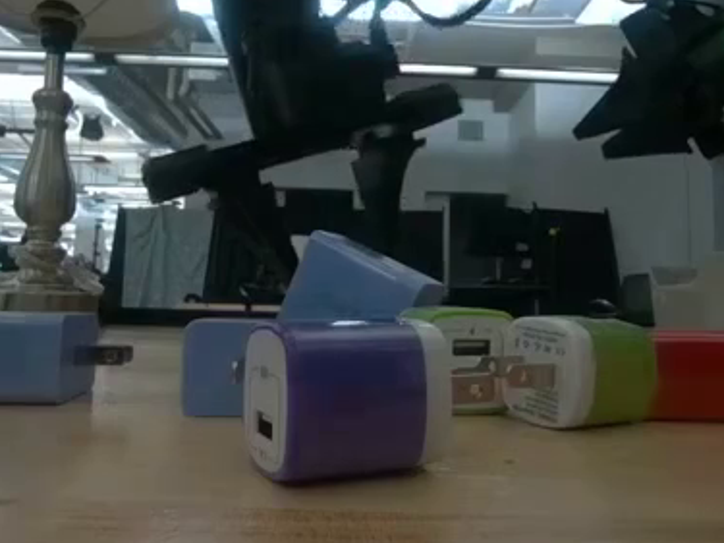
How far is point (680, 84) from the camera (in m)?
0.451
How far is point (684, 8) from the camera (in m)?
0.497
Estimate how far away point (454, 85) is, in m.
0.361
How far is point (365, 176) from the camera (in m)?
0.380
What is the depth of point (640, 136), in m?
0.560
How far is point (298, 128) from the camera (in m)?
0.287
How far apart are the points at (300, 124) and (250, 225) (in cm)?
9.6
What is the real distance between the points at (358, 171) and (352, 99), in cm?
10.5
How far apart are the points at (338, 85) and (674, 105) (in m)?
0.395
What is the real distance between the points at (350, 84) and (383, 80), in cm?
1.9
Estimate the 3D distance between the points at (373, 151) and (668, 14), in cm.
29.7
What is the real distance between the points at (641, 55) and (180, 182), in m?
0.335
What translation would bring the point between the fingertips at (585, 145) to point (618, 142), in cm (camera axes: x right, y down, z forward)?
3.3, -0.5, 1.1
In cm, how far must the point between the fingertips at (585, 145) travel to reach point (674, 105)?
8.5
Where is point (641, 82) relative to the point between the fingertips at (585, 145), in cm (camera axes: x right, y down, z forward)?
1.3, -3.6, -8.3
